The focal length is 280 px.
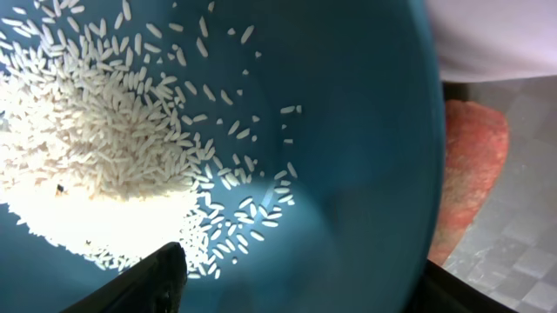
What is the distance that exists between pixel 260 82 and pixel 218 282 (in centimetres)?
9.7

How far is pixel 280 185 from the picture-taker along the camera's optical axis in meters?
0.119

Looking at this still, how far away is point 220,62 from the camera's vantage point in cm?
10.7

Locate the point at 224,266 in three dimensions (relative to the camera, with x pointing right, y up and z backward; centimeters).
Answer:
(-2.7, -5.3, -13.5)

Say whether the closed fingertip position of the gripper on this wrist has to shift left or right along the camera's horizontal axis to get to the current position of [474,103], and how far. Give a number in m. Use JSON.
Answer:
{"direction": "right", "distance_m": 0.068}

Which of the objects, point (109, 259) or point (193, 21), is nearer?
point (193, 21)

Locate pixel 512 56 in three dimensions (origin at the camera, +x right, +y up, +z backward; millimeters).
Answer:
(75, 33, -91)

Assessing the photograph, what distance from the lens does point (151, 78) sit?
0.112 metres

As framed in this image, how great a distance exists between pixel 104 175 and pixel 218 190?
0.053 m

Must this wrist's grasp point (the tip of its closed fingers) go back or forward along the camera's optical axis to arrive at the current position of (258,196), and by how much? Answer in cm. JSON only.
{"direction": "forward", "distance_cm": 2.8}

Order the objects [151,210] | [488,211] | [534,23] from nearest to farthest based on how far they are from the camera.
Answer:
1. [534,23]
2. [488,211]
3. [151,210]

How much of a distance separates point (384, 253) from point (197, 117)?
0.086m

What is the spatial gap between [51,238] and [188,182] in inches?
3.27

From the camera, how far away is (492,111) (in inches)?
3.79

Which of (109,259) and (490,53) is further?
(109,259)

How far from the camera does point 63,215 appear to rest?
13.8 cm

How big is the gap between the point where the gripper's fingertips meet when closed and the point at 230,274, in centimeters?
5.2

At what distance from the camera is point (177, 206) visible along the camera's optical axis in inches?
5.14

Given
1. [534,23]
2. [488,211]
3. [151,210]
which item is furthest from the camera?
[151,210]

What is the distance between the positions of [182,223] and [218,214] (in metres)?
0.019

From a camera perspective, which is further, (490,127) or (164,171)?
(164,171)

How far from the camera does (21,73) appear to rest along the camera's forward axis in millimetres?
114

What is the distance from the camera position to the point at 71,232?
141 mm

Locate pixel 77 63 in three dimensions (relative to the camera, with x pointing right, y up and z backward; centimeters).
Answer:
(-8.2, 3.8, -11.2)

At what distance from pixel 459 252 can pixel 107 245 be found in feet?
0.540

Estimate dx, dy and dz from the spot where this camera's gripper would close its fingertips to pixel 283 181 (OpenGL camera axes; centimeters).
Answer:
(0.2, 2.4, -2.2)

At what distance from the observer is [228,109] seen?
11.3 cm
